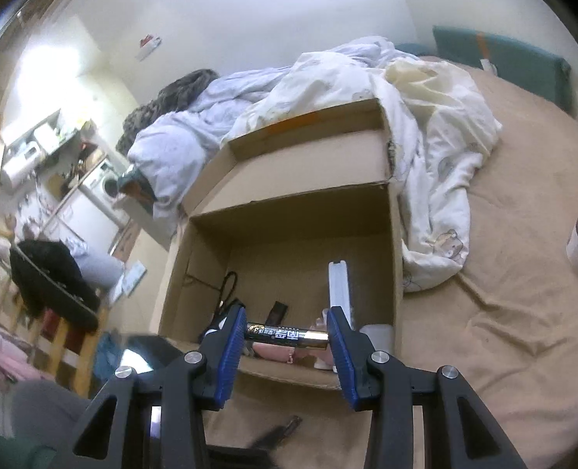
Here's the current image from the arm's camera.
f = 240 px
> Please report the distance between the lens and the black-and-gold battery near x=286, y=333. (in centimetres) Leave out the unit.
11.0
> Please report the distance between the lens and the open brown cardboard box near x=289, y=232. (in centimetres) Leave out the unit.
33.3
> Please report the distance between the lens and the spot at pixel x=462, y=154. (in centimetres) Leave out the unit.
31.0
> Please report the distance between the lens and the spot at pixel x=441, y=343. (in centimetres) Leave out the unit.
20.1
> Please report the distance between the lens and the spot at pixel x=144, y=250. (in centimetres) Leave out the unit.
172.2
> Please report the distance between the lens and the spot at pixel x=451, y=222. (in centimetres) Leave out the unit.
26.2
